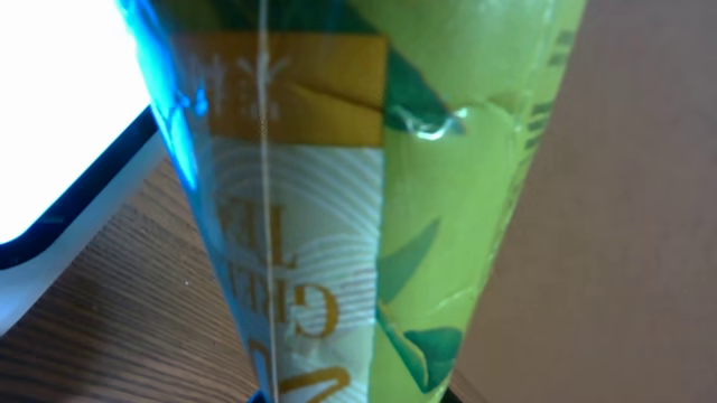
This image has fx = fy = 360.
Q: At what distance from the camera does the point at (570, 200) appear? No need to be exact.
A: 23cm
Q: I'm trying to figure out if the point at (94, 270) or the point at (186, 311) is closer to the camera. Which?
A: the point at (94, 270)
Q: What's the depth to the point at (558, 193)? No need to be exact.
A: 23cm
Q: Less than 30cm from the camera: is that where the point at (56, 380) is?
A: yes
Q: What's the depth of the point at (661, 243) in this frame? No need to be exact.
A: 24cm
Q: Tell me the distance from the viewpoint to the point at (525, 333). No need to be exact.
A: 41cm
